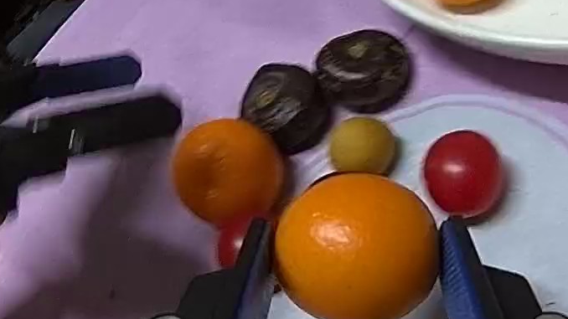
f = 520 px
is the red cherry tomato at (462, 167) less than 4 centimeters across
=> Yes
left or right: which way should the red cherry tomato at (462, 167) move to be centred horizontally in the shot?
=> Left
